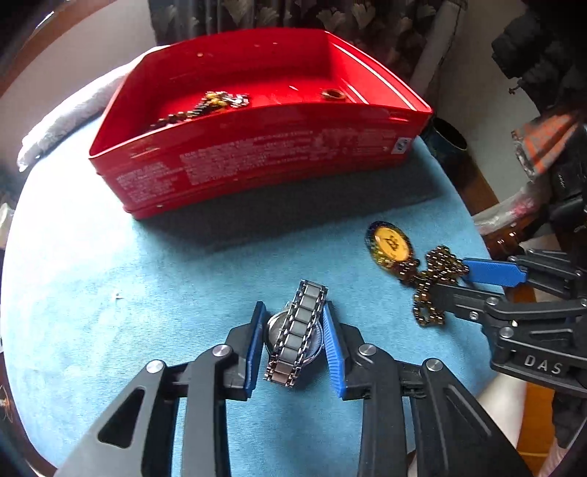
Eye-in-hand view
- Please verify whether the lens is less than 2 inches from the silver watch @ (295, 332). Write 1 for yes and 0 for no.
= 0
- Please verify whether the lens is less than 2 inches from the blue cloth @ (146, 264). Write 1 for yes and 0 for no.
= 0
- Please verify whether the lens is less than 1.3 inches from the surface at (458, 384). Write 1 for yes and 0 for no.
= 0
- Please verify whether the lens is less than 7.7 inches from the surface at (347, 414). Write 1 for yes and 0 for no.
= 1
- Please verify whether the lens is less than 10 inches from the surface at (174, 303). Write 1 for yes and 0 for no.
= 1
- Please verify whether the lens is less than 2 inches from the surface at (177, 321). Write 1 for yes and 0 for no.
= 0
